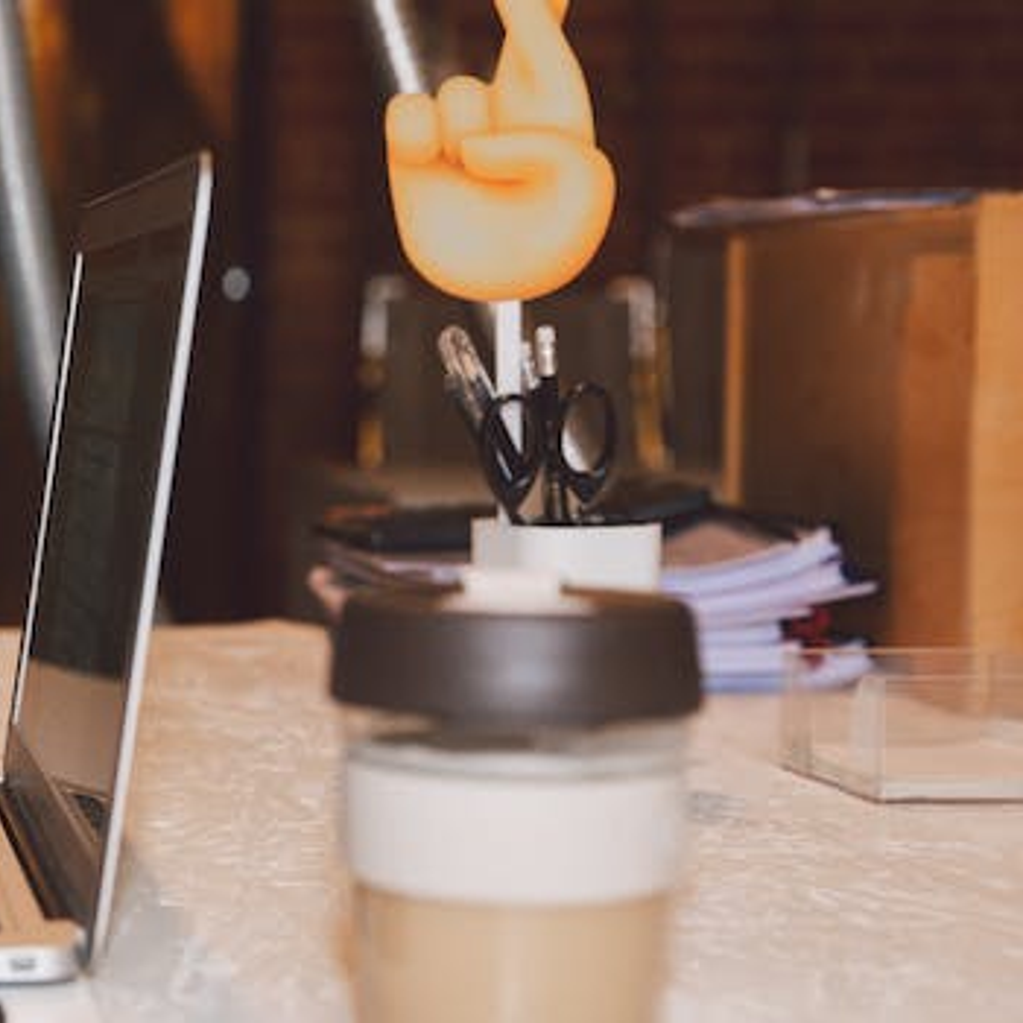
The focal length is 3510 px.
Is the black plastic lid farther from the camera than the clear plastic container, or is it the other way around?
clear plastic container
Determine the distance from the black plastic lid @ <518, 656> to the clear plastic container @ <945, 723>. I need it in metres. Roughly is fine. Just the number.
0.5
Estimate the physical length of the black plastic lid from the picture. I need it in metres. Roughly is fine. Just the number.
0.1
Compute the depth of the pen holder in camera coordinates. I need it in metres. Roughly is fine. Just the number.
1.2
